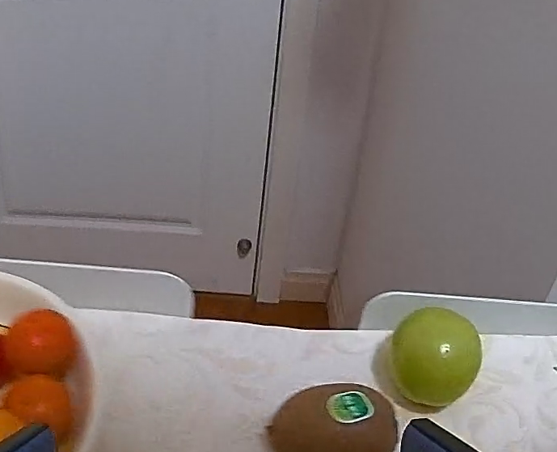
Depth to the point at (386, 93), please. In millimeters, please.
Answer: 1083 mm
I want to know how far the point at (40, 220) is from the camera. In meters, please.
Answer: 1.37 m
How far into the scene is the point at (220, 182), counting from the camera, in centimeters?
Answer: 133 cm
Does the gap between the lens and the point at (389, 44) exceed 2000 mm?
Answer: no
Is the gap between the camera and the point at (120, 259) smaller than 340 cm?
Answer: yes
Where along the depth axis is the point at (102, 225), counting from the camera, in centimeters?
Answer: 138 cm
